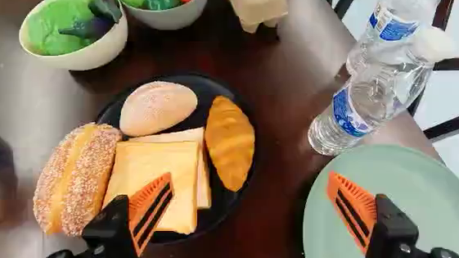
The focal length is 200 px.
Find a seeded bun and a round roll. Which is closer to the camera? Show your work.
Seeded bun: at (76, 178), depth ~ 20.8 cm
Round roll: at (159, 107), depth ~ 26.5 cm
Comparison: 20.8 < 26.5
Closer: seeded bun
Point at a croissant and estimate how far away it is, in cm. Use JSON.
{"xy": [229, 142], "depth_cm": 25.2}
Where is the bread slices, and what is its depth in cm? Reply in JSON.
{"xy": [137, 171], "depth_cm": 24.2}
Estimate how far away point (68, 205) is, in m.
0.20
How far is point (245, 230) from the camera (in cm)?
25.4
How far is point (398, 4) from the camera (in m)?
0.23
